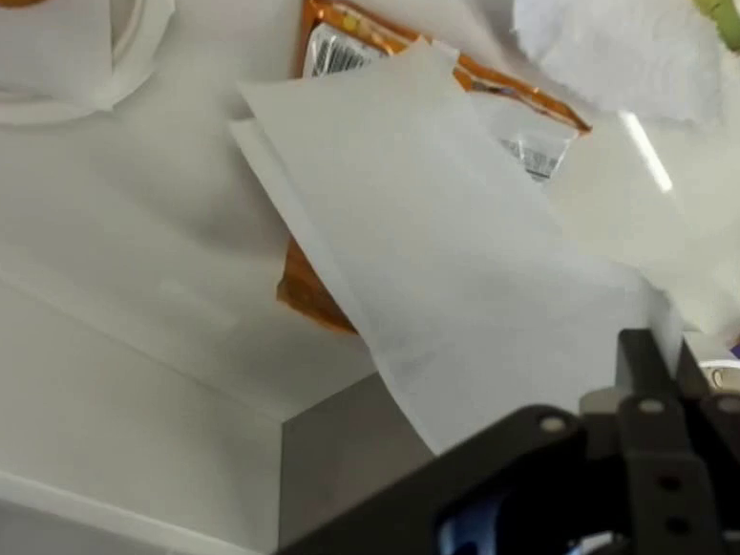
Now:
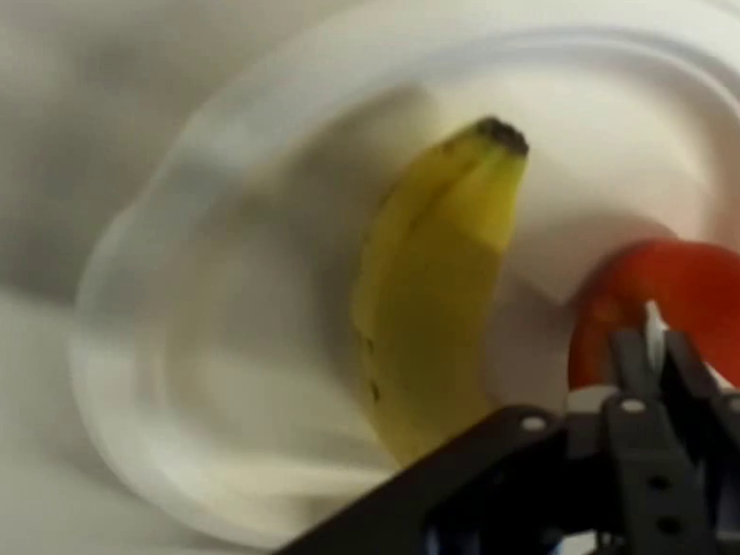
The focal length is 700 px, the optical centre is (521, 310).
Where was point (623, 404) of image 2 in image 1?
on the gripper
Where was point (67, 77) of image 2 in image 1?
out of view
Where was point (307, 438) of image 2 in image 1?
out of view
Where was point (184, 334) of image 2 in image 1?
out of view
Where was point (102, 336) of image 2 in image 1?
out of view
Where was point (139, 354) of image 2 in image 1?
out of view
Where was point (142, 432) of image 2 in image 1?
out of view
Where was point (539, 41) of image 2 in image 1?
out of view
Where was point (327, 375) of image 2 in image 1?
out of view
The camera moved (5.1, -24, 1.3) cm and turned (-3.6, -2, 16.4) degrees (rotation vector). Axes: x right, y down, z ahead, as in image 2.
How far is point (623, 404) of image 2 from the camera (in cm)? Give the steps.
Match in image 1: it moves with the camera, so can't triangulate
Depth ≈ 12.7 cm
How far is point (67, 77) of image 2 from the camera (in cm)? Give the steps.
Match in image 1: out of view, so can't triangulate
Depth ≈ 13.3 cm
